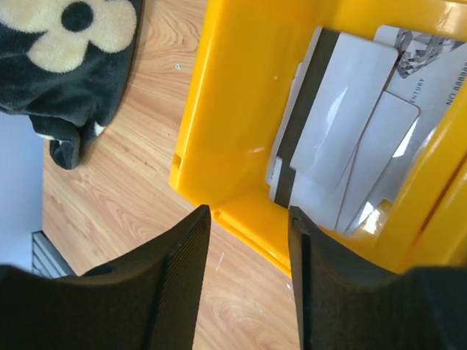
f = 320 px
Q: How far would the fingers have to move in a straight line to touch the dark flowered blanket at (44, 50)?
[A] 0.429 m
[B] 0.232 m
A: [B]
